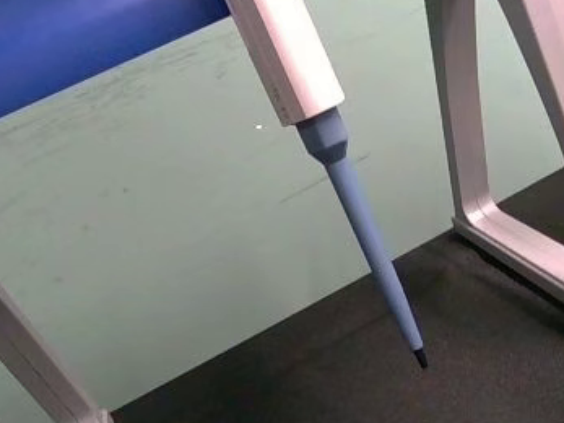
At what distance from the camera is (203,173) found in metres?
0.72

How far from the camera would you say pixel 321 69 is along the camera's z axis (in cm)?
22.8

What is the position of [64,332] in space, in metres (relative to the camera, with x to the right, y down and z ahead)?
(-0.249, 0.138, 0.730)

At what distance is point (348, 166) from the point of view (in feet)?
0.81

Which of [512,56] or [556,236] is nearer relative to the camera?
[556,236]

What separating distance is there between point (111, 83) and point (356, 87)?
0.903 ft

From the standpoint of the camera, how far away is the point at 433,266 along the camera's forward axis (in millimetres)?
417

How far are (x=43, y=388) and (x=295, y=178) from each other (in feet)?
1.45

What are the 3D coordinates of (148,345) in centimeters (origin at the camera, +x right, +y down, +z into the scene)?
(-16.1, 16.2, 77.2)

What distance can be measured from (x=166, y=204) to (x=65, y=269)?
0.13m

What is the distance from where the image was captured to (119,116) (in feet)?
2.19

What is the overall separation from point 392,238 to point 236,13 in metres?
0.63

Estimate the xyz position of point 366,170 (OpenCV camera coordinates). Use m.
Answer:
(0.103, -0.051, 0.782)

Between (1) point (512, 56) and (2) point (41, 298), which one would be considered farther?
(1) point (512, 56)

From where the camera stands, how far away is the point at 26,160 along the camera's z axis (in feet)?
2.15

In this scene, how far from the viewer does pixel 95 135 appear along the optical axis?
26.32 inches

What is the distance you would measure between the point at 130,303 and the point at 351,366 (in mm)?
437

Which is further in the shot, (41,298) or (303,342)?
(41,298)

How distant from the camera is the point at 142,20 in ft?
0.79

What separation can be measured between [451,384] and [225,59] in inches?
18.19

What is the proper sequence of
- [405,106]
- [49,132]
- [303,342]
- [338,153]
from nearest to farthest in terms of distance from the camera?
[338,153]
[303,342]
[49,132]
[405,106]

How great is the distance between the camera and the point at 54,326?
0.72 m

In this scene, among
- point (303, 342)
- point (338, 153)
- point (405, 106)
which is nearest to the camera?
point (338, 153)
